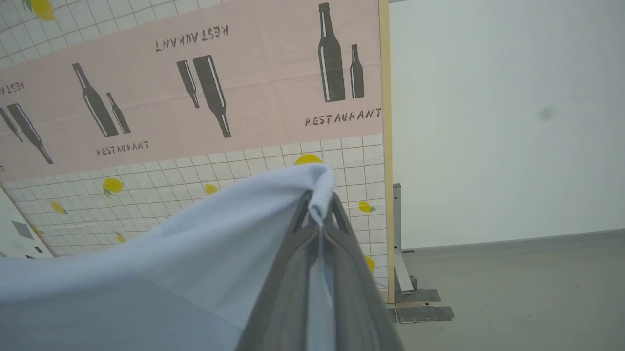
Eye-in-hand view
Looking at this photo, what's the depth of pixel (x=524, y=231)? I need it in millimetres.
775mm

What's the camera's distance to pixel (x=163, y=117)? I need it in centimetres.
53.7cm

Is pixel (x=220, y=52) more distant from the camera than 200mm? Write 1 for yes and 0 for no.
1

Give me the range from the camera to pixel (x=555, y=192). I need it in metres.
0.701m

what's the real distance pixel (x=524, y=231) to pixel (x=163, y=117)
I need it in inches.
43.6in

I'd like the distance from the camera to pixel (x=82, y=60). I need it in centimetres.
49.3cm

